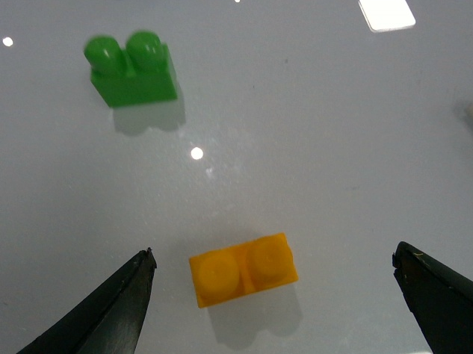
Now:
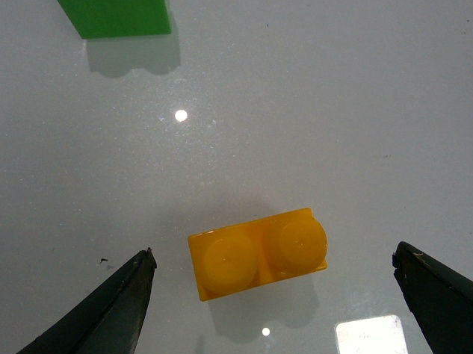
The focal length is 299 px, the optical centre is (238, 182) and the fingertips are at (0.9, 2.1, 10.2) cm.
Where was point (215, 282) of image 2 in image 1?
[207, 290]
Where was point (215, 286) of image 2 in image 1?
[208, 293]
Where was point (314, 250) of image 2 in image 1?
[281, 263]
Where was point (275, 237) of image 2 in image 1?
[252, 255]
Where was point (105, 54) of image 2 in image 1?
[127, 118]
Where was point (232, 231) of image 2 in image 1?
[222, 252]
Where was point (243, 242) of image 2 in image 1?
[228, 259]
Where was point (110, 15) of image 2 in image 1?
[131, 90]
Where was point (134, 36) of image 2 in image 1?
[149, 102]
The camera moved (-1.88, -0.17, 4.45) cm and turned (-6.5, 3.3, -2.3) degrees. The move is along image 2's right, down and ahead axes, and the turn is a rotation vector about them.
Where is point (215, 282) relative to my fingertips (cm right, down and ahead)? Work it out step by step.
Same point in image 1: (207, 290)
Lens distortion: small
With the camera's turn undone = (207, 290) rotated by (6.5, -3.3, 2.3) degrees = (187, 252)
Disparity in y = 252 - 282 = -30 px
Pixels from centre = 252 - 182 = 70 px
Depth = (focal length · move down - pixels from centre · move ahead) / disparity = (299 · (-0.17) - 70 · 4.45) / (-30) = (-50.83 - 311.5) / (-30) = -362.33 / (-30) = 12.1 cm
Right of the camera = (x - centre x) · depth / focal length = (215 - 238) · 12.1 / 299 = -0.9 cm
Down from the camera = (y - centre y) · depth / focal length = (282 - 182) · 12.1 / 299 = 4.0 cm
From the fingertips = (right, down, depth) - fingertips = (-0.9, 4.0, 12.1) - (0.9, 2.1, 10.2) = (-1.8, 1.9, 1.9) cm
Between the fingers? no
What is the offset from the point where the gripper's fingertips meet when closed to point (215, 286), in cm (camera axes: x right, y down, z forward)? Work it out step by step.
Same point in image 1: (208, 293)
Lens distortion: small
With the camera's turn undone = (208, 293) rotated by (6.5, -3.3, 2.3) degrees = (188, 255)
Disparity in y = 255 - 286 = -31 px
Pixels from centre = 255 - 182 = 73 px
Depth = (focal length · move down - pixels from centre · move ahead) / disparity = (299 · (-0.17) - 73 · 4.45) / (-31) = (-50.83 - 324.85) / (-31) = -375.68 / (-31) = 12.1 cm
Right of the camera = (x - centre x) · depth / focal length = (215 - 238) · 12.1 / 299 = -0.9 cm
Down from the camera = (y - centre y) · depth / focal length = (286 - 182) · 12.1 / 299 = 4.2 cm
From the fingertips = (right, down, depth) - fingertips = (-0.9, 4.2, 12.1) - (0.9, 2.1, 10.2) = (-1.8, 2.1, 1.9) cm
Between the fingers? no
